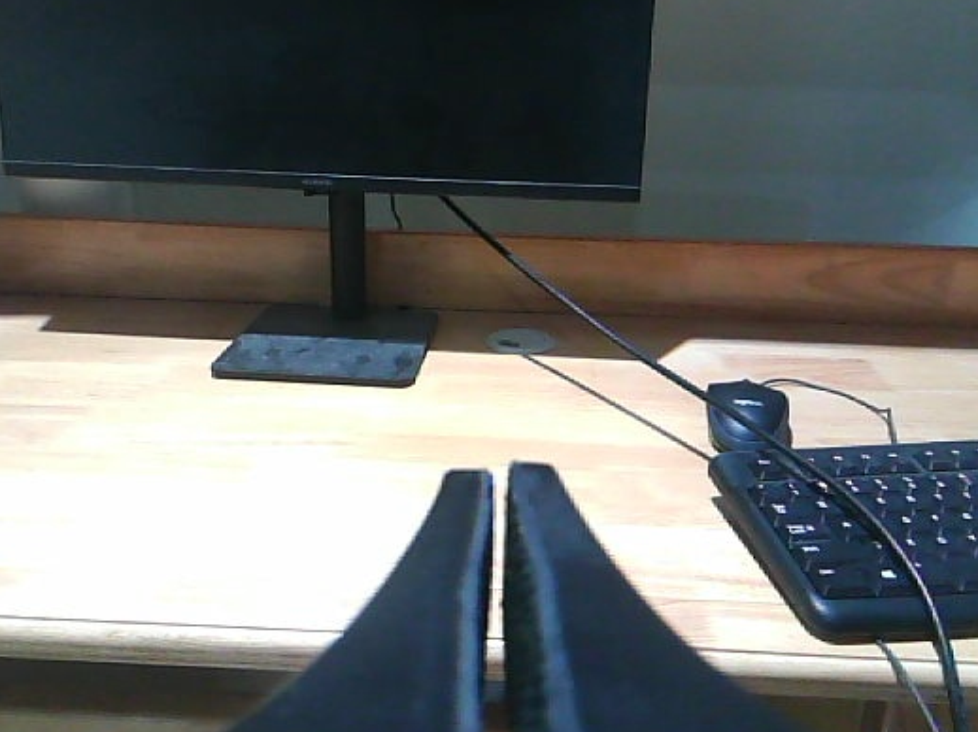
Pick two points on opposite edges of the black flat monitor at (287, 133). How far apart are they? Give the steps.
Actual span ≈ 53.1 cm
Edge pixels: (2, 133), (644, 133)
Apparent span = 644 - 2 = 642 px
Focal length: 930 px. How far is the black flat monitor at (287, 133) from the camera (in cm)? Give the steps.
Distance = focal length * actual span / apparent span = 930 * 53.1 / 642 = 76.9 cm
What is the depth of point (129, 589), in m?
0.513
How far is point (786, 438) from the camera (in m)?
0.702
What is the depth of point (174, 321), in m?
0.913
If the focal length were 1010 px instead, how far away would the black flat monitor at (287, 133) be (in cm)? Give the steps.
Distance = focal length * actual span / apparent span = 1010 * 53.1 / 642 = 83.5 cm
